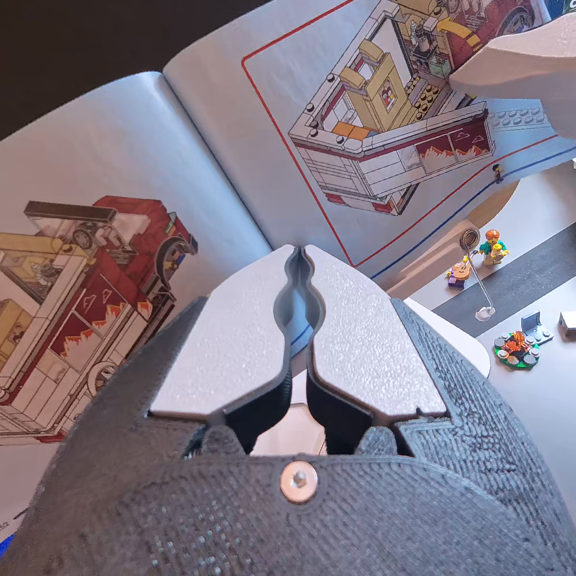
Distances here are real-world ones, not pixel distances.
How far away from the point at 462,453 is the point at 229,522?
0.139ft

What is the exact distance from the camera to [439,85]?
0.132m

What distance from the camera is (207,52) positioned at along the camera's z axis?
0.351 ft

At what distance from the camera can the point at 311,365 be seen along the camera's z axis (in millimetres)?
76

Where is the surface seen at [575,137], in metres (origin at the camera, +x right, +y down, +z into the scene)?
(0.128, -0.067, 0.127)

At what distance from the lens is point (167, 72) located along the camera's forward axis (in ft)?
0.356

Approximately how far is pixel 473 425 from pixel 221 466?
4.9 centimetres

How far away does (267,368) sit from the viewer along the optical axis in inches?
2.95

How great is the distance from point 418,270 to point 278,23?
0.122 metres

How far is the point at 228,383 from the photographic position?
0.072 m

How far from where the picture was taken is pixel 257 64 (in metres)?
0.111

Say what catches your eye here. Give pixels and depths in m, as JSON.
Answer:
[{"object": "open instruction booklet", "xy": [211, 141], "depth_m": 0.119}]

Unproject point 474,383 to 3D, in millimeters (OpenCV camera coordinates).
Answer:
(43, 22, 70)

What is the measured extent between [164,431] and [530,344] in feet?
0.973

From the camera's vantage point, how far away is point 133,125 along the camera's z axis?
110 mm
